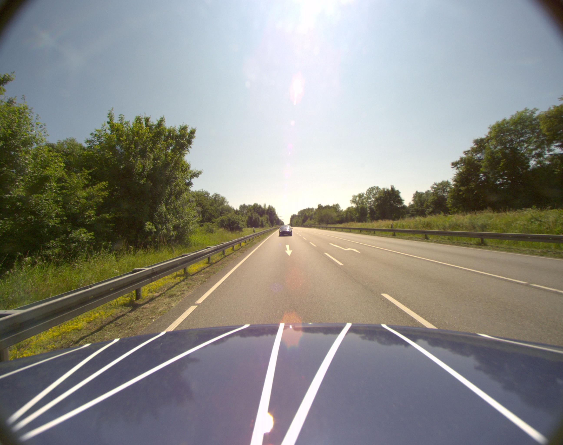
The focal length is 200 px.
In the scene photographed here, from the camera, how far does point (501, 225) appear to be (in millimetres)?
12833

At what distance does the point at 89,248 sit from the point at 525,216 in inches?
860

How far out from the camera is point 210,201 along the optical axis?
6314 centimetres

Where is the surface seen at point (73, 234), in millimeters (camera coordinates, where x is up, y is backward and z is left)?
(-294, -6217, 6571)

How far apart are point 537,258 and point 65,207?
54.9 feet

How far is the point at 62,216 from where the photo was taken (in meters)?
5.78

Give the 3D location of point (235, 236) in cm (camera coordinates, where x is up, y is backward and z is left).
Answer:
(-132, -2188, 523)

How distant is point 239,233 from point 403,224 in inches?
759

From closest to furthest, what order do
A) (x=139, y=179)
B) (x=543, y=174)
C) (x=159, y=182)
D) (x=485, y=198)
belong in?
(x=139, y=179) < (x=159, y=182) < (x=543, y=174) < (x=485, y=198)

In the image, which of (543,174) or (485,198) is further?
(485,198)

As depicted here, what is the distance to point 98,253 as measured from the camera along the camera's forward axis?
6548mm

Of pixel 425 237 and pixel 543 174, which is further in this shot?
pixel 543 174

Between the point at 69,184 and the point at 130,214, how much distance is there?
2.11 metres

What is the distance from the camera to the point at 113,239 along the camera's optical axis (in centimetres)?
814

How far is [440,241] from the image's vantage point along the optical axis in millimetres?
13349

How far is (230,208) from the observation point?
70.4 m

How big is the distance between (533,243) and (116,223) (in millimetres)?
17282

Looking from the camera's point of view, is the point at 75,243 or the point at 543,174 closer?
the point at 75,243

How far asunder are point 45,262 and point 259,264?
6.37 m

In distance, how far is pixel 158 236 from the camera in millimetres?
9667

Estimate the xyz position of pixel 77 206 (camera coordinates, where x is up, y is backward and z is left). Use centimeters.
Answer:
(62, -665, 690)

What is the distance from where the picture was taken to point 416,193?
243 ft

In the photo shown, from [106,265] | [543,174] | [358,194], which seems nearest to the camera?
[106,265]
